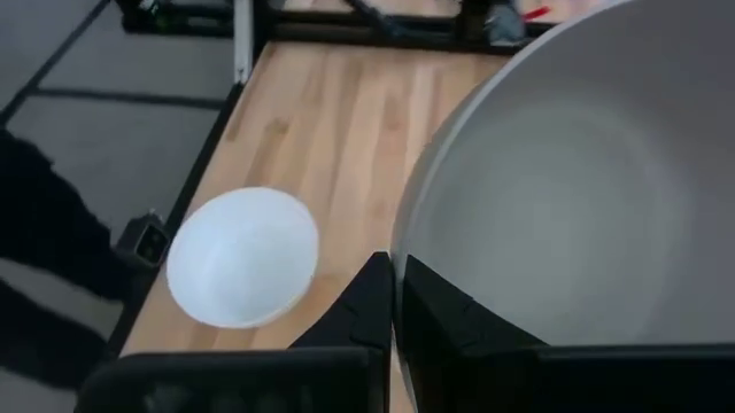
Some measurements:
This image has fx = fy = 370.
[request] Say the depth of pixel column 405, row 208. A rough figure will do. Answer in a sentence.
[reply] In this image, the depth of pixel column 405, row 208 is roughly 101 mm.
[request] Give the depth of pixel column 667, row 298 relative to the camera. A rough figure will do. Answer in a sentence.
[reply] Looking through the camera, pixel column 667, row 298 is about 153 mm away.
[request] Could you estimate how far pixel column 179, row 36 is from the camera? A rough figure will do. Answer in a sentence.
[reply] From the lens, pixel column 179, row 36 is about 692 mm away.
